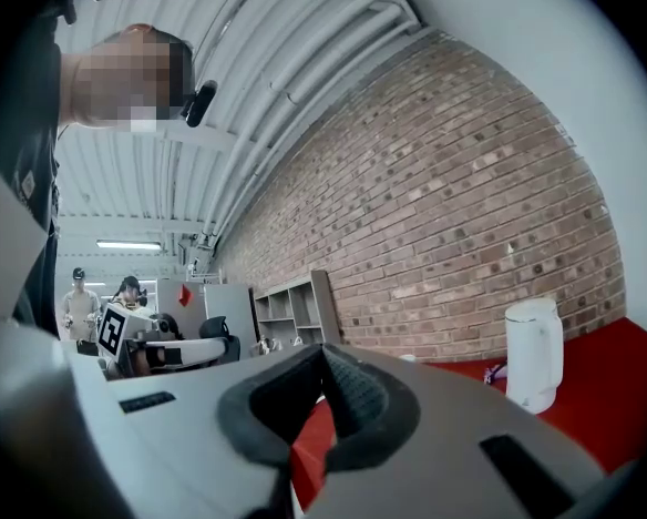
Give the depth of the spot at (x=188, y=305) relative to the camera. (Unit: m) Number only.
1.204
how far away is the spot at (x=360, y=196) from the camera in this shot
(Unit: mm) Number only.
888
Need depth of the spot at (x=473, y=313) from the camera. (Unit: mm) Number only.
514
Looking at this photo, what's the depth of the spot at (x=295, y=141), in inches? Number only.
52.2
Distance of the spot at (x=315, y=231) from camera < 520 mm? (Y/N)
N
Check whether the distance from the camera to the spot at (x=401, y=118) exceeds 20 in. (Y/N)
Y
